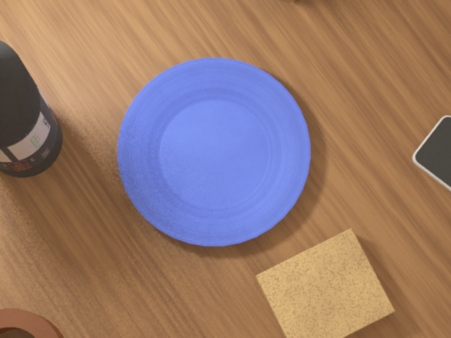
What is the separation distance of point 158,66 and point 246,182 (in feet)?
0.546

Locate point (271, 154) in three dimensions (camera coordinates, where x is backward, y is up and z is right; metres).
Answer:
(-1.200, 0.016, 0.051)

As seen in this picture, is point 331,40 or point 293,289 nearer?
point 293,289

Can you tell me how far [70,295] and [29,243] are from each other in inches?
2.87

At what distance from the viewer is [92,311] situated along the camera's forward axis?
46.11 inches

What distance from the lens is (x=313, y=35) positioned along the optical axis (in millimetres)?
1233

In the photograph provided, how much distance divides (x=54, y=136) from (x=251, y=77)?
227 mm

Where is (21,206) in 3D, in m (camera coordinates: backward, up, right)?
(-1.193, -0.042, -0.225)

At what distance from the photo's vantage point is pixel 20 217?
1191 millimetres

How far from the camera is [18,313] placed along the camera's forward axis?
112.3 cm

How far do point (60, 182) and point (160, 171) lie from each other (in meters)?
0.111

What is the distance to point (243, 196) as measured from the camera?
1.192 m

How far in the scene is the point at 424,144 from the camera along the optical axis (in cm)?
120.1

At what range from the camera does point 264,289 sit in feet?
3.764

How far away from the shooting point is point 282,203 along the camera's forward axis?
117.6 centimetres
